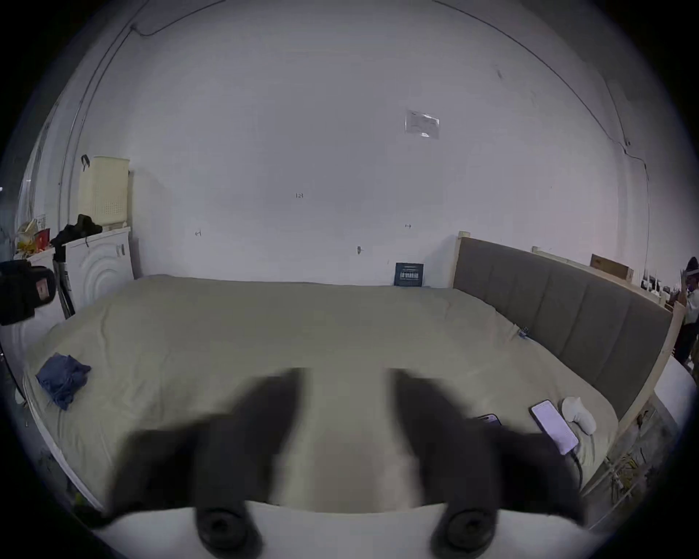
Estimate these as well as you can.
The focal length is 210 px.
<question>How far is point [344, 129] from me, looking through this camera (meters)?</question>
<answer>Depth: 0.932 m.</answer>
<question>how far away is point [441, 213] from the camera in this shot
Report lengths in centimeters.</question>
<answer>Around 111.1 cm.</answer>
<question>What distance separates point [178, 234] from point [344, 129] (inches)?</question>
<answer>approx 46.9 in</answer>
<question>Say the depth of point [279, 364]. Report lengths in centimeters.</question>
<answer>Roughly 46.0 cm from the viewpoint.</answer>
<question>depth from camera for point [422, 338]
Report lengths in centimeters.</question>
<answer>It's about 60.1 cm away.</answer>
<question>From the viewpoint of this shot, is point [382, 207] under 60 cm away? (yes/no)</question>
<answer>no</answer>
